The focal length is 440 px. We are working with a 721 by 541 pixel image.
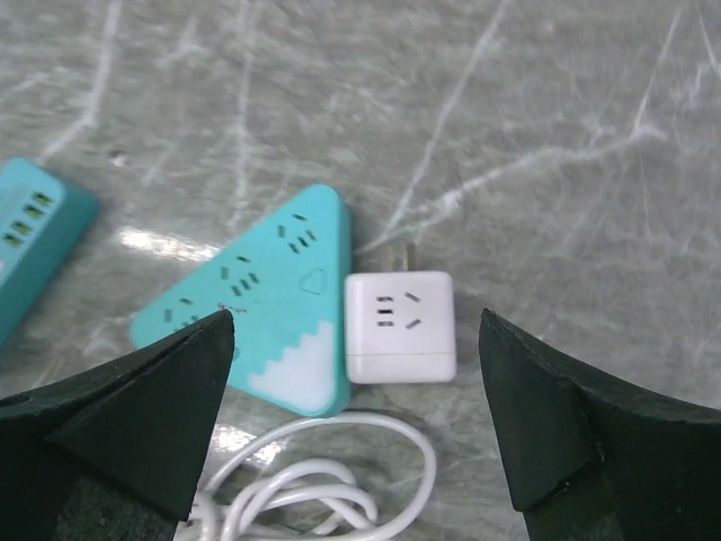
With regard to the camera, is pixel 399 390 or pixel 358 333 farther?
pixel 399 390

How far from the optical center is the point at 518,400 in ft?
0.354

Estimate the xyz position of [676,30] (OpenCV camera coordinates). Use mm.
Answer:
(211, -163, 302)

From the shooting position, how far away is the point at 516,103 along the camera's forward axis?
0.985 ft

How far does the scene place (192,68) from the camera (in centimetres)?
31.7

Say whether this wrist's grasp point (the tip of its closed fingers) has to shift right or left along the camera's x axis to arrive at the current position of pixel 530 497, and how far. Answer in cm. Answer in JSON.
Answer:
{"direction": "right", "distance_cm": 4.2}

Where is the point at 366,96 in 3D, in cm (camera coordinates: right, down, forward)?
(-0.2, -11.9, 30.7)

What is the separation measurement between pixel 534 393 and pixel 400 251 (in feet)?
0.650

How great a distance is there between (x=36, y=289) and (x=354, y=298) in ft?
0.741

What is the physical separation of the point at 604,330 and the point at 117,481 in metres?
0.275

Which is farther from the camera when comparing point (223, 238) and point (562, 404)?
point (223, 238)

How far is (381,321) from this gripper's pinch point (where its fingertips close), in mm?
81

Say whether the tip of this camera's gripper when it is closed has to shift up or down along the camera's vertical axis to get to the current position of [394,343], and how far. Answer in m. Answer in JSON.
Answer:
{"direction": "down", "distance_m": 0.020}

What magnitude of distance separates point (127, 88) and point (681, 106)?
0.385 meters

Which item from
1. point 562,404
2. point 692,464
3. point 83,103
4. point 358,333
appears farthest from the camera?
point 83,103

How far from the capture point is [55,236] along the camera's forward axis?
11.28 inches

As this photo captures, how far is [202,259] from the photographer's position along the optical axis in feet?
0.975

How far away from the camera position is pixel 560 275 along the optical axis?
0.929ft

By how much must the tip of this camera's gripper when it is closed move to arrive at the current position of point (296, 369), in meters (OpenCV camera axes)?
(-0.033, 0.036, 0.089)

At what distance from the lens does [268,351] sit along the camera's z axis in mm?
244

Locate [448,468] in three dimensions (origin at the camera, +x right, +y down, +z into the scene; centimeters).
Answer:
(4.9, 12.3, 27.1)

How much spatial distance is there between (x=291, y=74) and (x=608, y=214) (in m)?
0.236

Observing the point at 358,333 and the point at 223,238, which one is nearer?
the point at 358,333

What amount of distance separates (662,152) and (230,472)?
0.345m

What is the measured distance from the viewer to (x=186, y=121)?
312 millimetres

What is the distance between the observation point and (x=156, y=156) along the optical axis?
1.015 ft

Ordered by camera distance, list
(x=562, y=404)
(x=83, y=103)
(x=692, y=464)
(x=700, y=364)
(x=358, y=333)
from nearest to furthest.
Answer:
1. (x=692, y=464)
2. (x=562, y=404)
3. (x=358, y=333)
4. (x=700, y=364)
5. (x=83, y=103)
